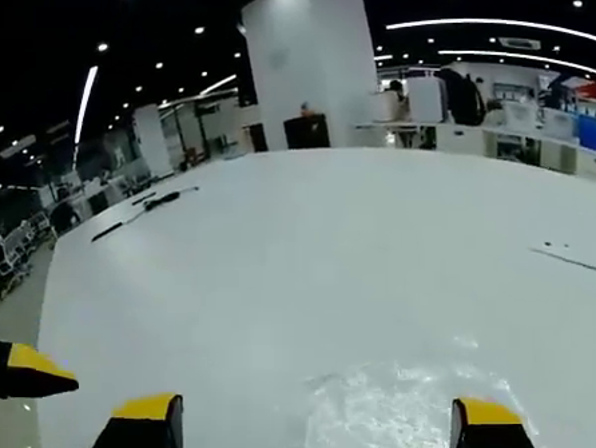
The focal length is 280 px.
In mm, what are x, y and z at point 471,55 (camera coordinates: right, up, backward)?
(3617, 3862, -4483)

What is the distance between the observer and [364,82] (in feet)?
8.034

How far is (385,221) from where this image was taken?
0.444m

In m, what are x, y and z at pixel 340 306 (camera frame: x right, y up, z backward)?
(0.043, -0.084, -0.276)

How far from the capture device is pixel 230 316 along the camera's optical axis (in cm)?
29.2

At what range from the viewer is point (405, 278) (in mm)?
296

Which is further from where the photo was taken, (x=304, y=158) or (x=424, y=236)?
(x=304, y=158)

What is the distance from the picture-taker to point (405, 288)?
28.2cm

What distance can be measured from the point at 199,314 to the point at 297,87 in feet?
7.934

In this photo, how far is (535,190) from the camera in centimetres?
48.4

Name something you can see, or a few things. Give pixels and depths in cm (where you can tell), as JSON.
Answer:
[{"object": "white desk", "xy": [326, 269], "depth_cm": 34.4}, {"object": "clear plastic zip bag", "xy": [401, 435]}]

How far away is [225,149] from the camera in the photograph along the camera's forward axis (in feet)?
18.891

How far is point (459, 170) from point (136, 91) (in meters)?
5.932

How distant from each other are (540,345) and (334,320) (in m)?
0.203

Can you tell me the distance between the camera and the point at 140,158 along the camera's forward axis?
5219 millimetres

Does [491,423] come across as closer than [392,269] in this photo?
Yes

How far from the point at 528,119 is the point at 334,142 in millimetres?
1603

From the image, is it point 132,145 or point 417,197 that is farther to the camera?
point 132,145
